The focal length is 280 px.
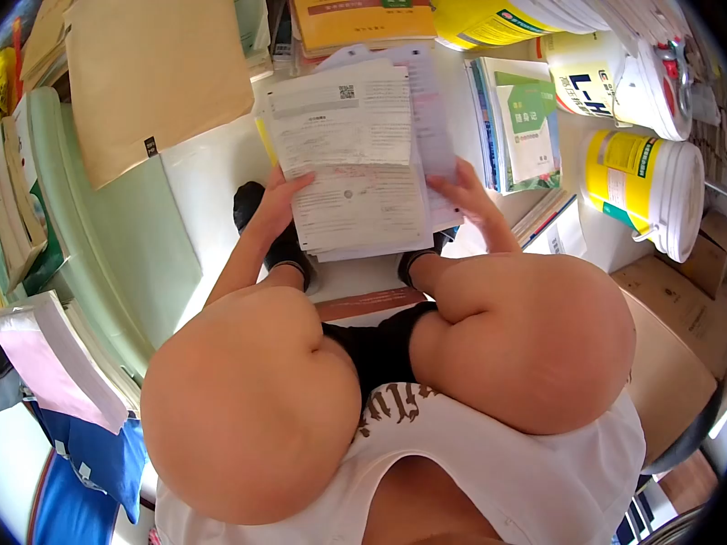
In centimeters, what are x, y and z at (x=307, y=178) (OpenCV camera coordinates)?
(-8.4, -14.3, 40.1)

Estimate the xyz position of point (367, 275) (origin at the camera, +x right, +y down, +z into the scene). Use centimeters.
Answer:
(1.0, 0.7, 63.6)

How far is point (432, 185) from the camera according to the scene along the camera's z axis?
42.8 cm

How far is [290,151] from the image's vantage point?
400 mm

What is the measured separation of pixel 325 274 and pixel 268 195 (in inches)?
9.86

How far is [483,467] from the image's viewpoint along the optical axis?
0.16 meters

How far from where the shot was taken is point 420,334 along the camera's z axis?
1.110 feet

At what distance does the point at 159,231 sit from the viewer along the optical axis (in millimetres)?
397

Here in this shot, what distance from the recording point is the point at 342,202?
1.479 ft

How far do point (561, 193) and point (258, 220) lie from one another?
2.407 feet

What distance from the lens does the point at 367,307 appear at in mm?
608

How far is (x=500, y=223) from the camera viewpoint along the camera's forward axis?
0.40 m

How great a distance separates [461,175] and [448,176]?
22 millimetres

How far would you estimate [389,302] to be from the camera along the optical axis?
620mm

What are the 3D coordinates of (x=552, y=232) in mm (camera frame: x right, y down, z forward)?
(497, -104, 604)
